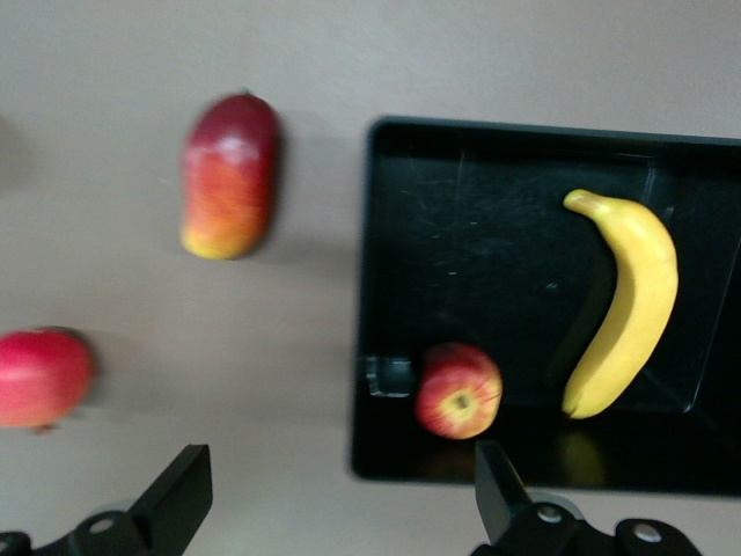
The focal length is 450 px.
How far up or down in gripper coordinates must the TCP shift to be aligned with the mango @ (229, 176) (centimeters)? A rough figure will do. 12 centimeters up.
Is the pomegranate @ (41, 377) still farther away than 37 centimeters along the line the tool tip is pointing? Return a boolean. False
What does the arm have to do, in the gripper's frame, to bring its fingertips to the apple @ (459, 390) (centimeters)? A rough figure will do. 7 centimeters right / 3 centimeters down / 17 centimeters forward.
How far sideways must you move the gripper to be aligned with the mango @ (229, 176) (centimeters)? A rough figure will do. 9 centimeters left.
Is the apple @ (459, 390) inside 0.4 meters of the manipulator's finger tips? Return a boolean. True
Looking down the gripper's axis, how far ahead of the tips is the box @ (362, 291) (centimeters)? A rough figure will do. 13 centimeters.
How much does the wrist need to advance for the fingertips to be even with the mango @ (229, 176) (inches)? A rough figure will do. 6 inches.
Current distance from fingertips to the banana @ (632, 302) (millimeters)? 281 millimeters.
